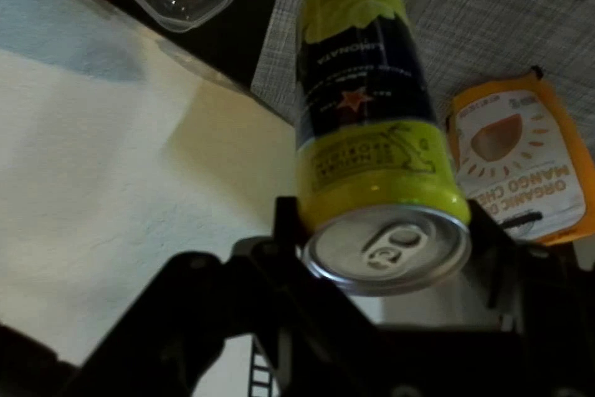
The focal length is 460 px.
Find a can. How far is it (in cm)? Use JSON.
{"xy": [382, 202], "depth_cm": 13.1}
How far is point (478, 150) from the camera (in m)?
0.458
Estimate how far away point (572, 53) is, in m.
0.443
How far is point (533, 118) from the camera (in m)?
0.437
